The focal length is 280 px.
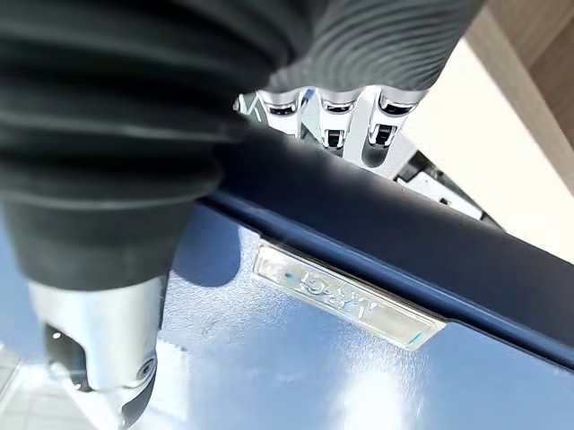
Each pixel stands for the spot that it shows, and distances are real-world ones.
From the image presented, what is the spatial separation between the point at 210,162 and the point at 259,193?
0.064 feet

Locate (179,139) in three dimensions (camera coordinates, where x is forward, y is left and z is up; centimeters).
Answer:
(5.7, 1.9, 1.8)

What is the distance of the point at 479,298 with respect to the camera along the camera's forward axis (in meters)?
0.09

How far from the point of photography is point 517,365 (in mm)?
97

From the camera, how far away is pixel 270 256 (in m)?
0.09

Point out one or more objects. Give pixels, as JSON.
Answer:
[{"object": "folder", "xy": [359, 359]}]

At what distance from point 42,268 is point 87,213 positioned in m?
0.02

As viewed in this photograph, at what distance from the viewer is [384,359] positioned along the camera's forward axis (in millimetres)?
110

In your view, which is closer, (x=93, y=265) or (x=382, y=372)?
(x=93, y=265)

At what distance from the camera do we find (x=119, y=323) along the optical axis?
7.6 centimetres

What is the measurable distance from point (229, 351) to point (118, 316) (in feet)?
0.23

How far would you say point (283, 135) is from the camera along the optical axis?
105 mm

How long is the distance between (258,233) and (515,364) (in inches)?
3.97

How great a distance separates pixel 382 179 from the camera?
0.10 m

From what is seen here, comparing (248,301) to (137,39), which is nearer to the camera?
(137,39)

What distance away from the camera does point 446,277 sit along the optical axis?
9.2 cm

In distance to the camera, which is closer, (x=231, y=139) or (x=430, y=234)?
(x=231, y=139)

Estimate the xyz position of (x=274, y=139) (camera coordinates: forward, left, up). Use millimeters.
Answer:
(102, 0, 32)
